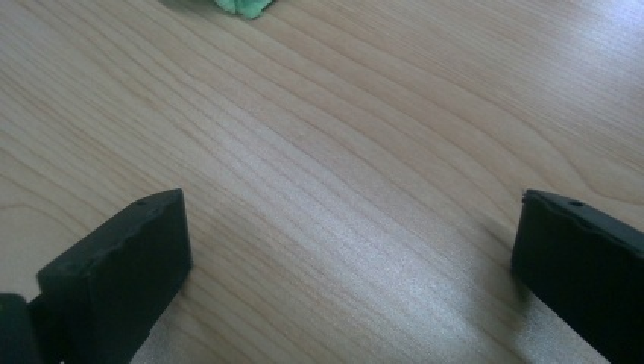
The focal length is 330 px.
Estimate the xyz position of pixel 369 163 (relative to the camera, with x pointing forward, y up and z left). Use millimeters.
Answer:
(111, 6, -16)

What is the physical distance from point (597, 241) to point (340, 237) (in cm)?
6.0

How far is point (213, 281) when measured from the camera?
9.4 centimetres

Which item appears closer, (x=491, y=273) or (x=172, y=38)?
(x=491, y=273)

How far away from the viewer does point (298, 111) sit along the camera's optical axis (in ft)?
0.393

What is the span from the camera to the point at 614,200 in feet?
0.343

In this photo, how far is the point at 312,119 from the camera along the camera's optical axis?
118mm

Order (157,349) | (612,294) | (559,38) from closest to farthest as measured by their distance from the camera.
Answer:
1. (612,294)
2. (157,349)
3. (559,38)

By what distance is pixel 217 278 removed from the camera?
0.095 metres

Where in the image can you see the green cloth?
(243, 5)

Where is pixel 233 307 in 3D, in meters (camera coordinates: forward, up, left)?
(0.091, -0.035, 0.024)

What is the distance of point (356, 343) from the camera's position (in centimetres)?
8.7

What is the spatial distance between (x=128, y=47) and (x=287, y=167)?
0.289 feet

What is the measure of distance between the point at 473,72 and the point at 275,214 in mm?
94

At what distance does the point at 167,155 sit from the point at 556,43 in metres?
0.159

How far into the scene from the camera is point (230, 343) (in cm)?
8.7

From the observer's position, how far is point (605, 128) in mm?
117

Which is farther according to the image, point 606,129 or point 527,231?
point 606,129
